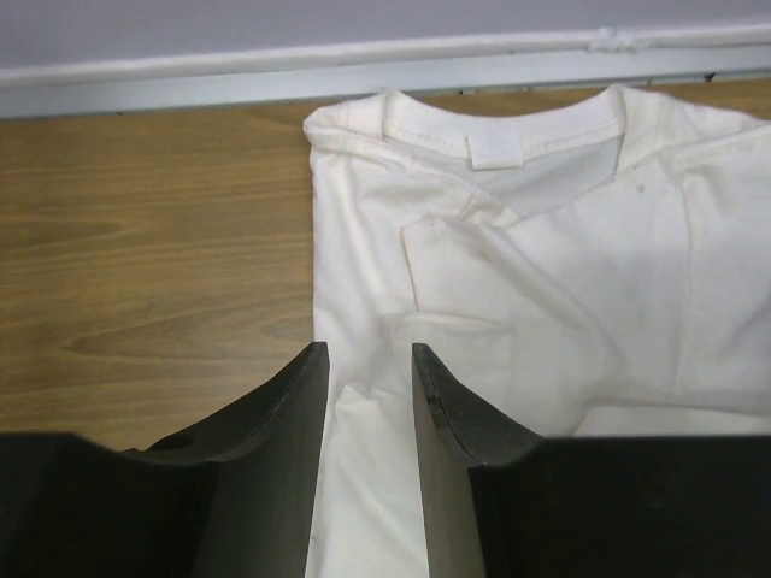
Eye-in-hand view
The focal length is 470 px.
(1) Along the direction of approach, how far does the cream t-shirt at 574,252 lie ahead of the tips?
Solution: about 117 millimetres
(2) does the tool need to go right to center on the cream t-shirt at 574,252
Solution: yes
